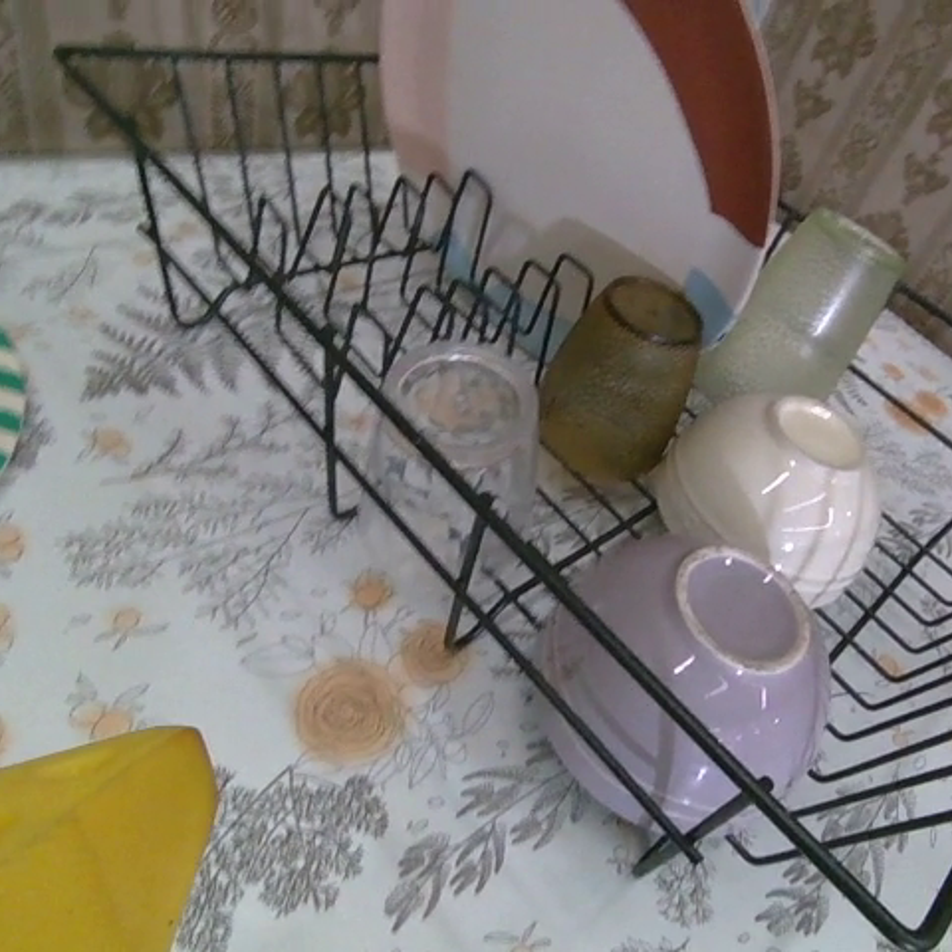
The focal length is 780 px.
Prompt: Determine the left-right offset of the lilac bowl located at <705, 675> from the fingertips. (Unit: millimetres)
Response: right 37

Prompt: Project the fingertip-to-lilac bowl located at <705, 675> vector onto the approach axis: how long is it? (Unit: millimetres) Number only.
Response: 125

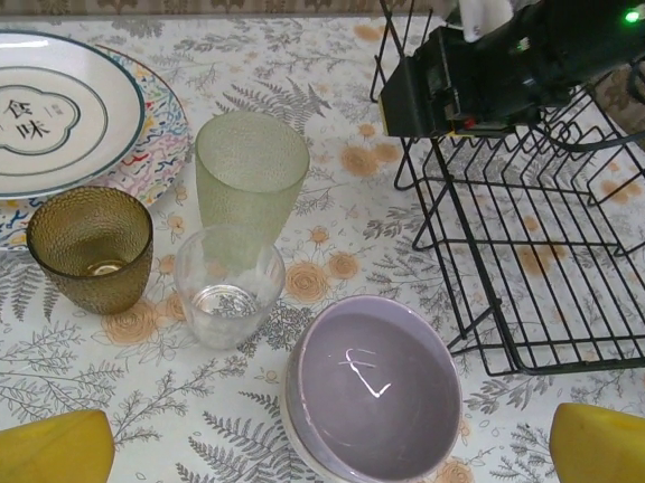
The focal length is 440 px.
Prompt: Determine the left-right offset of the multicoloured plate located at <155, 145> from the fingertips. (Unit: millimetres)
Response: left 158

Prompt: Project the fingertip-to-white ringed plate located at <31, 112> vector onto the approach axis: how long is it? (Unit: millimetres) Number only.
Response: 337

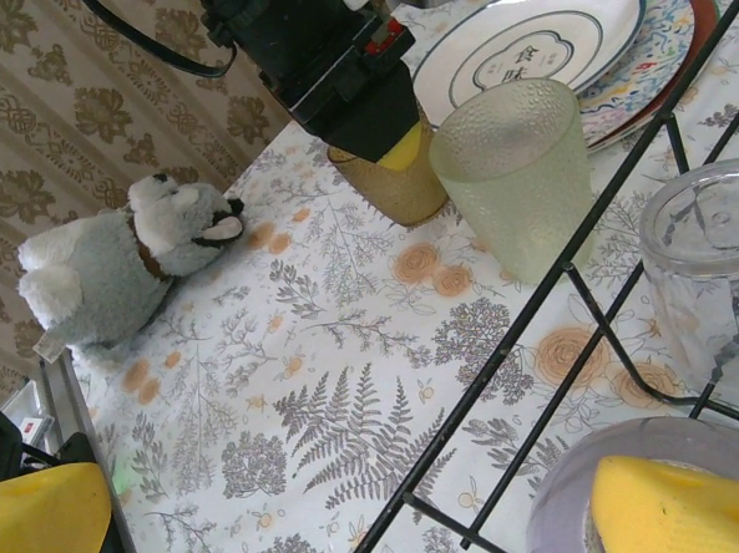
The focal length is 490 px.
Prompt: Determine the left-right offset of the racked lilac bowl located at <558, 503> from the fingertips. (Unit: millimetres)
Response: right 79

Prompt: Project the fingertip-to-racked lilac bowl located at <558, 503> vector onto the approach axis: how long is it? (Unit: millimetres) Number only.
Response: 60

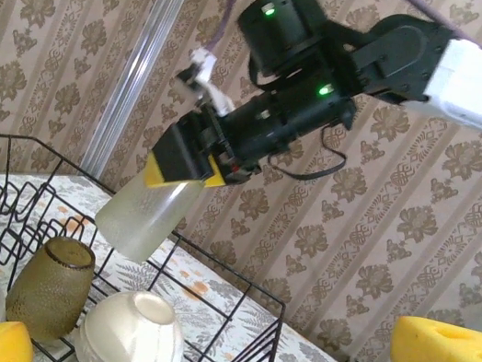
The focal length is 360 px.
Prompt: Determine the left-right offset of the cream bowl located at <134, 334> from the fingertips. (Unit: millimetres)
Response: left 64

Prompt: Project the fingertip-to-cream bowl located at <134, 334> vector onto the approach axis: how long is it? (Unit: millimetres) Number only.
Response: 174

